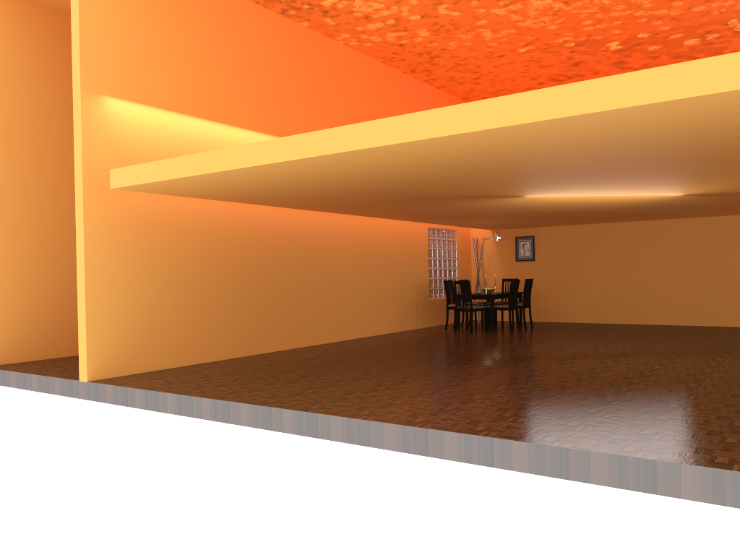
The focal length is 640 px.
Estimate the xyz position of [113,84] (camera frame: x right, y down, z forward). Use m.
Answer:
(-2.44, -1.83, 6.09)

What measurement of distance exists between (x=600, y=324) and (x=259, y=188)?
7.12 metres

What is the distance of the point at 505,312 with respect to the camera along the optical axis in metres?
12.0

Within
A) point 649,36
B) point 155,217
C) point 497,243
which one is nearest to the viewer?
point 155,217

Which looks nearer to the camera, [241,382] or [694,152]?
[694,152]

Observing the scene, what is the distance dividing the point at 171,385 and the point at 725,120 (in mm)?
4538

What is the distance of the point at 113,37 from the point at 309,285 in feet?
12.2

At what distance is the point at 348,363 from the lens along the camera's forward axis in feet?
22.0

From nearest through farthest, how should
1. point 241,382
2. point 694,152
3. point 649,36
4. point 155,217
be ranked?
point 694,152 → point 241,382 → point 155,217 → point 649,36

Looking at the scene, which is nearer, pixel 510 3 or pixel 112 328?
pixel 112 328

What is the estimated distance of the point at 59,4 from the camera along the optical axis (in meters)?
7.59

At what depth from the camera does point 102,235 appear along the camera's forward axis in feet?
19.6

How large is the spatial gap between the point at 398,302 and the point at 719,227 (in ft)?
16.8

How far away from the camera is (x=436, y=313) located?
1123 centimetres

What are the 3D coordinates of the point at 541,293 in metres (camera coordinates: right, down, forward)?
(3.11, 0.28, 11.60)

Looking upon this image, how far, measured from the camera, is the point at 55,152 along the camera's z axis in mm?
7688

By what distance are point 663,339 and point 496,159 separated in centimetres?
509

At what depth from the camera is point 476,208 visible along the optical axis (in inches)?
313

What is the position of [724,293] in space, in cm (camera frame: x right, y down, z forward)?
(550, 25, 994)

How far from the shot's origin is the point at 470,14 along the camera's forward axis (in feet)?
26.6

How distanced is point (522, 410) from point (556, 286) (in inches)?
300

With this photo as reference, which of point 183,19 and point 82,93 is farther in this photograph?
point 183,19

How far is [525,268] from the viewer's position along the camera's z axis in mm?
11765
